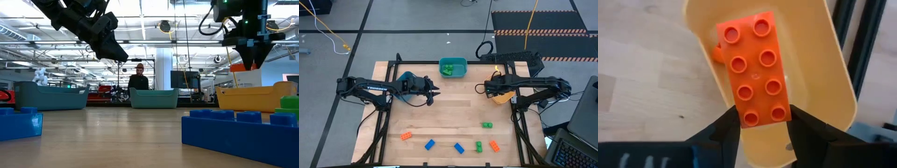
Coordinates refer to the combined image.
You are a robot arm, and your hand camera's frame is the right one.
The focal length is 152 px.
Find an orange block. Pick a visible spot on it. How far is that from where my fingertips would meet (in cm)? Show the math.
Where the fingertips would meet: pixel (762, 110), depth ≈ 10.9 cm
Orange block: pixel (755, 70), depth ≈ 8.2 cm
Forward = object depth − fingertip depth = 8.2 − 10.9 = -2.7 cm
Right of the fingertips ≈ -0.7 cm
Down from the fingertips ≈ -2.6 cm
Straight-line distance = √(forward² + right² + down²) = √((-2.7)² + (-0.7)² + (-2.6)²) = 3.8 cm
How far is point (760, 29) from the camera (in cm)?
7.8
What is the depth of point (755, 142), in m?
0.20
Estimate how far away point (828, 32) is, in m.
0.17
